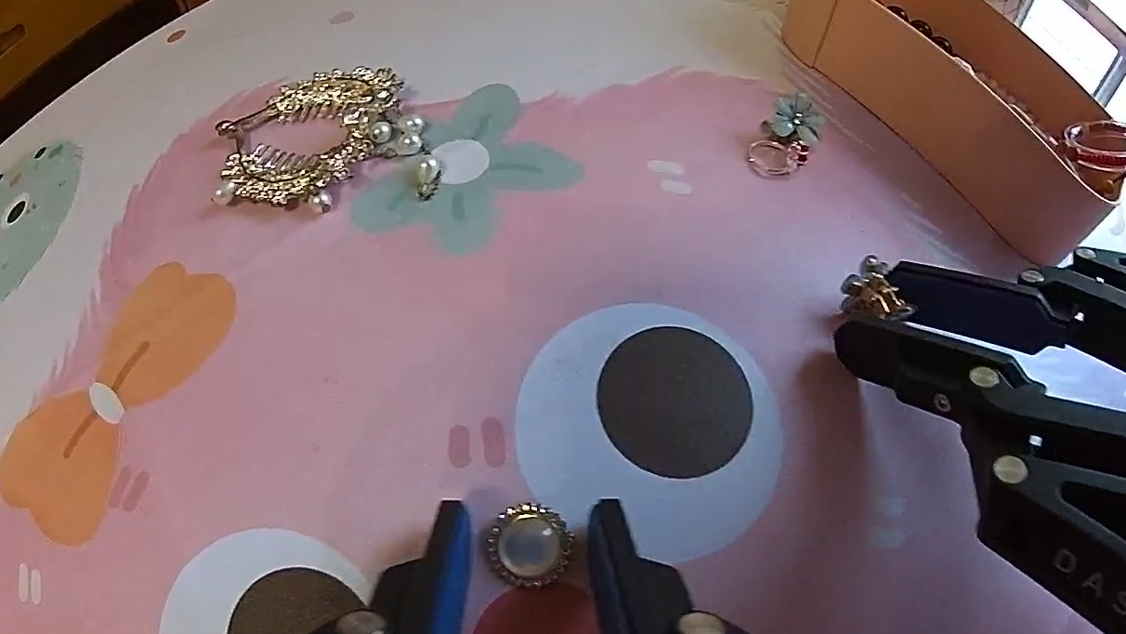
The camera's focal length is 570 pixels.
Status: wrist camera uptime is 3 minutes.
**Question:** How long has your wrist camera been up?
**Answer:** 3 minutes

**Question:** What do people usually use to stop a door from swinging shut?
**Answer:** A doorstop

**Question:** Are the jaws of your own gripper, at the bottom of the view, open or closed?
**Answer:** Open

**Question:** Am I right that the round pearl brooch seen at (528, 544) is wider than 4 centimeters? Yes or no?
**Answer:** no

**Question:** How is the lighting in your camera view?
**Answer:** The scene is lit well enough to see clearly, with brighter light coming from the upper right.

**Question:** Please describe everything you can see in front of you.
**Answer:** A surface with a pink cartoon print holds several pieces of jewellery, including an ornate gold-coloured piece with pearls and a round one with a pale centre. A second black gripper reaches in from the right with a small shiny ornament at its tips. A peach-coloured box with beaded items inside stands at the top right.

